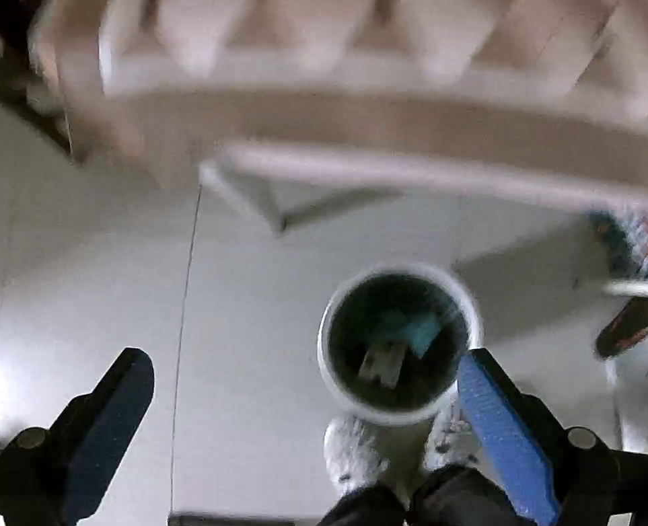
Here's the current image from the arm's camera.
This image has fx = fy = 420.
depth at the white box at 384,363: 73 centimeters.
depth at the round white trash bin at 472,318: 61 centimeters.
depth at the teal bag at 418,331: 73 centimeters.
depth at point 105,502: 84 centimeters.
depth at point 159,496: 84 centimeters.
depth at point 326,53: 17 centimeters.
